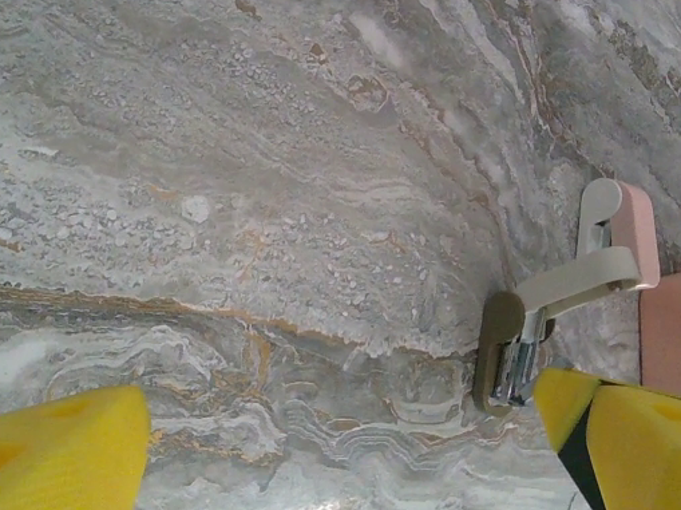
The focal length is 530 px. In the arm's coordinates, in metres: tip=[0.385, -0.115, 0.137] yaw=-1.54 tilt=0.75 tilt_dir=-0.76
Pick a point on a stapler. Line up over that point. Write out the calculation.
Stapler: at (589, 276)
Going straight down, the gripper lands at: (187, 328)
Error right in the image ≈ 0.163 m
Error up in the image ≈ 0.016 m
Image right, in the arm's axes = (cos(yaw), sin(yaw)) = (cos(-1.54), sin(-1.54)) = (0.031, -1.000)
Image up, in the arm's axes = (-sin(yaw), cos(yaw)) = (1.000, 0.031)
Move = error right * image right + error up * image up = 0.163 * (0.031, -1.000) + 0.016 * (1.000, 0.031) = (0.021, -0.163) m
Target = tip + move = (0.385, -0.115) + (0.021, -0.163) = (0.406, -0.278) m
Distance to move = sqrt(0.021^2 + (-0.163)^2) = 0.164 m
Lined up before the move (within 0.02 m)? 0.164 >= 0.02, so no
